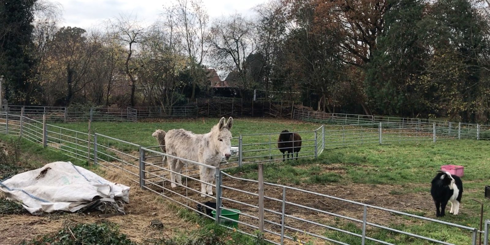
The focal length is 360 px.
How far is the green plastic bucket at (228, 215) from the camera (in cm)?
495.7
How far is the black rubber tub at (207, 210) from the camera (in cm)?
535.2
